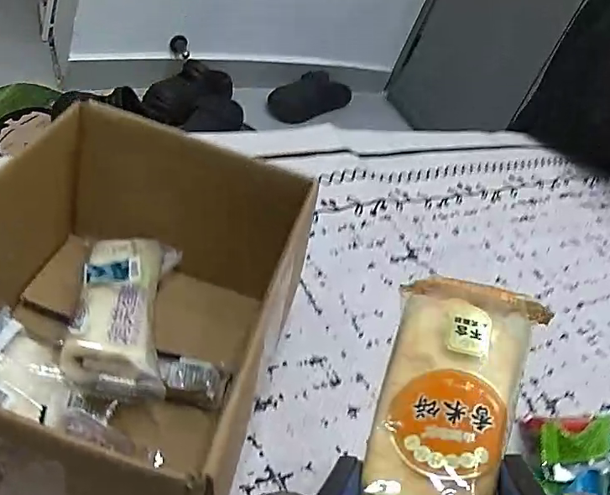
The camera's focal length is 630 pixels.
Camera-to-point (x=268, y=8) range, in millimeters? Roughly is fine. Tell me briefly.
Point (x=268, y=8) is at a depth of 1455 mm.
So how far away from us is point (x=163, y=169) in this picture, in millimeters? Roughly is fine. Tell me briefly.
The range from the camera to point (x=163, y=169) is 354 mm.
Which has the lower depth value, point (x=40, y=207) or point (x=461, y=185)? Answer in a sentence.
Of point (x=40, y=207) and point (x=461, y=185), the lower depth value goes to point (x=40, y=207).
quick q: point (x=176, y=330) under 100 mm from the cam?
nope
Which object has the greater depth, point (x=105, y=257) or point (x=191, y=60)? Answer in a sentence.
Of point (x=105, y=257) and point (x=191, y=60), the one farther from the camera is point (x=191, y=60).
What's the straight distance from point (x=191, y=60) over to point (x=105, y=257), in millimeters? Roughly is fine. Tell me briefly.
Between point (x=191, y=60) and point (x=105, y=257), the distance is 1140 mm.
